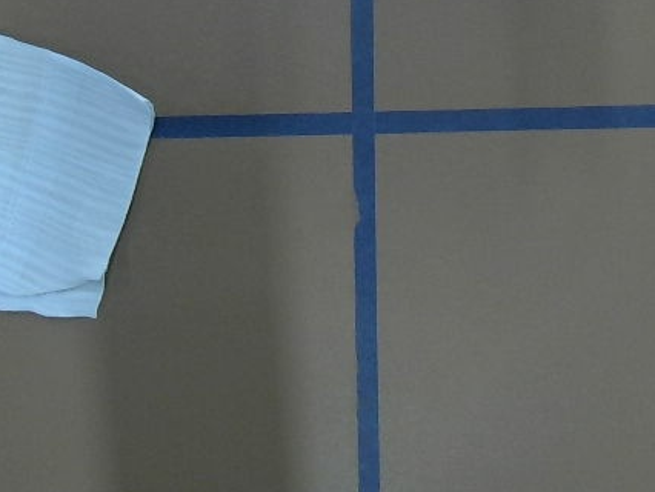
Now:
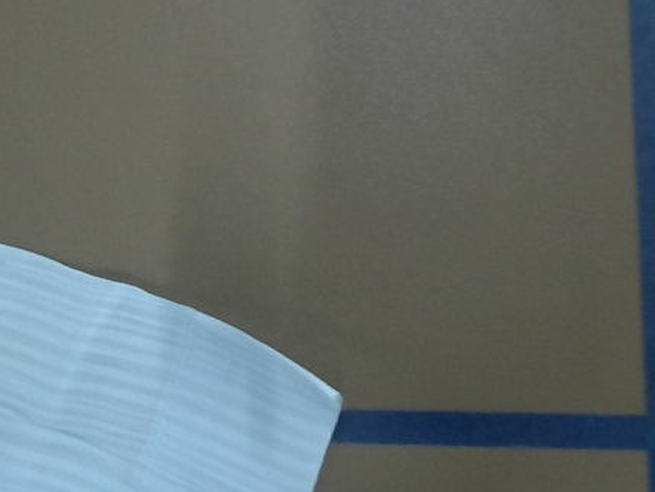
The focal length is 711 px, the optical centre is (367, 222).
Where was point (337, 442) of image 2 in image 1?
[156, 137]
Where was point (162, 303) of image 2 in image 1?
[29, 48]
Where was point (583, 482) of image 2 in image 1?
[312, 155]
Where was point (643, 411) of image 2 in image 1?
[350, 109]
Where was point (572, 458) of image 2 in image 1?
[305, 141]
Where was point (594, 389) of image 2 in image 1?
[319, 97]
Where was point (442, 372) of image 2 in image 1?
[221, 89]
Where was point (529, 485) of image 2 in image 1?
[278, 158]
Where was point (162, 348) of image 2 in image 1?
[32, 79]
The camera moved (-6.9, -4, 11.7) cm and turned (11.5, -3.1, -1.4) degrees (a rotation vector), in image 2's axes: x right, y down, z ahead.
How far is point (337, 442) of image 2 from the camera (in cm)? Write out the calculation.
In image 1: (156, 137)
Lens distortion: small
Corrected for the turn = (156, 137) rotated by (-11.5, 3.1, 1.4) degrees = (199, 276)
Parallax in y = 276 - 442 = -166 px
Pixels from centre = 276 - 222 = 54 px
Depth = (focal length * move down - pixels from centre * move ahead) / parallax = (711 * (-4) - 54 * 11.7) / (-166) = (-2844 - 631.8) / (-166) = -3475.8 / (-166) = 20.9 cm
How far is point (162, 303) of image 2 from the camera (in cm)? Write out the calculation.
In image 1: (29, 48)
Lens distortion: small
Corrected for the turn = (29, 48) rotated by (-11.5, 3.1, 1.4) degrees = (86, 189)
Parallax in y = 189 - 303 = -114 px
Pixels from centre = 189 - 222 = -33 px
Depth = (focal length * move down - pixels from centre * move ahead) / parallax = (711 * (-4) - (-33) * 11.7) / (-114) = (-2844 - (-386.1)) / (-114) = -2457.9 / (-114) = 21.6 cm
